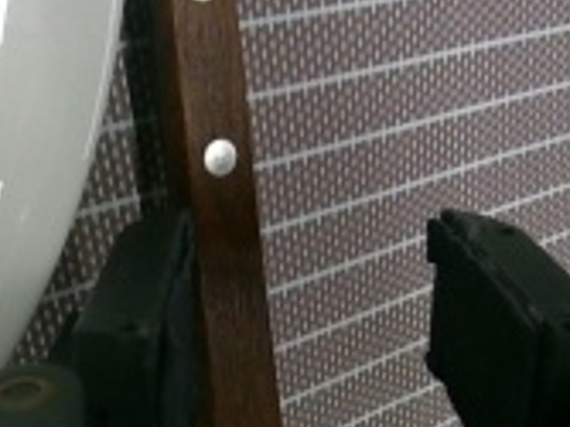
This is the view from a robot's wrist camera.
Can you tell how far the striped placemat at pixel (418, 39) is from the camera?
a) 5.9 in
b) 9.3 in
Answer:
a
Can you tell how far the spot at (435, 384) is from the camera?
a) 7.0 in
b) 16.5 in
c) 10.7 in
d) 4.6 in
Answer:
a
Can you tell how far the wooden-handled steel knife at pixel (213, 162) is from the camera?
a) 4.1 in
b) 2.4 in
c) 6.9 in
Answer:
a
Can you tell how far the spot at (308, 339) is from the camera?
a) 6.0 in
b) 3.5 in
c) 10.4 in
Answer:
a
